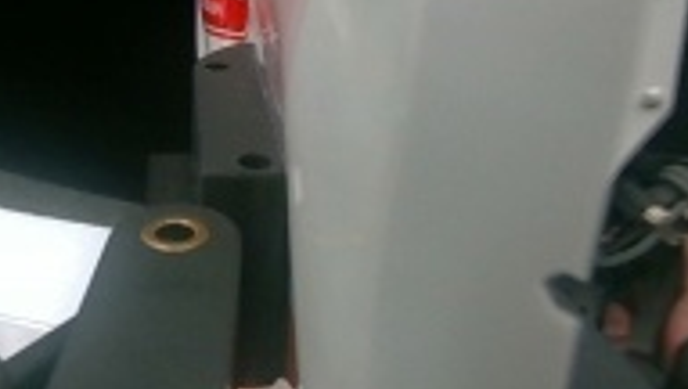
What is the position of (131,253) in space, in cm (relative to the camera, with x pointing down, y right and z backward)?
(0.6, -2.0, -7.4)

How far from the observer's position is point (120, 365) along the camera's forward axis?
0.197 ft

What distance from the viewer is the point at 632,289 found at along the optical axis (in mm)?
296

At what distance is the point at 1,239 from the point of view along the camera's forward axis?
450 millimetres

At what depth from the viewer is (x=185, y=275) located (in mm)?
72

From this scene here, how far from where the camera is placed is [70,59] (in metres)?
0.969

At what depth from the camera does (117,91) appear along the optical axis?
0.964 metres

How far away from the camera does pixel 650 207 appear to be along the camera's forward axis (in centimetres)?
28.1

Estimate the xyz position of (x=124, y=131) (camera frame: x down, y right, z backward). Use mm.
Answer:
(-82, -287, -989)

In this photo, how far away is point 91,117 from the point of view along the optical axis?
0.995 m
